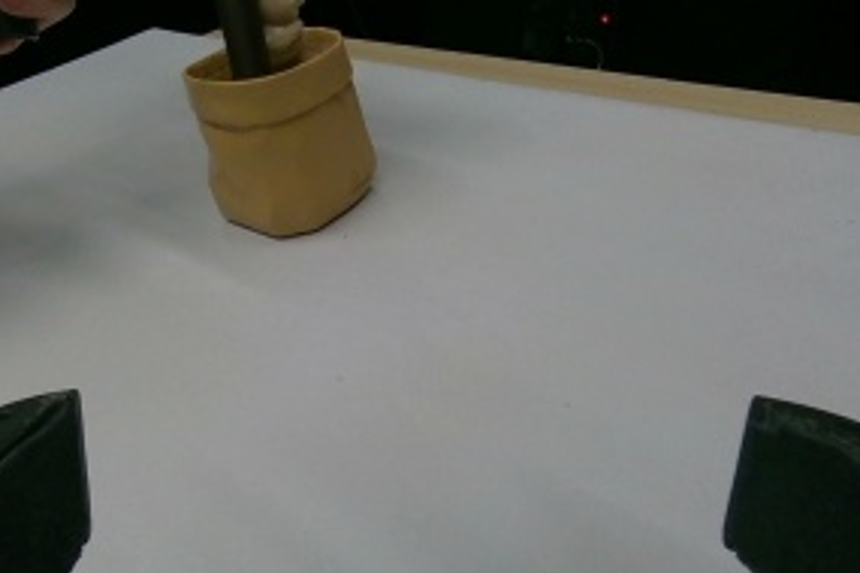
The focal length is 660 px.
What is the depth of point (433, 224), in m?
0.312
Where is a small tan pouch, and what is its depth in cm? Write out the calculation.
Position in the image: (282, 122)
Edge pixels: (267, 76), (309, 230)
Span in pixels = sqrt((309 - 267)^2 + (230 - 76)^2) = 160 px
Physical span: about 7.3 cm
Distance = focal length * physical span / span in pixels = 660 * 7.3 / 160 = 30.1 cm
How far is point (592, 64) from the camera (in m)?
1.593
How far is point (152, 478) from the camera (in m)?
0.221
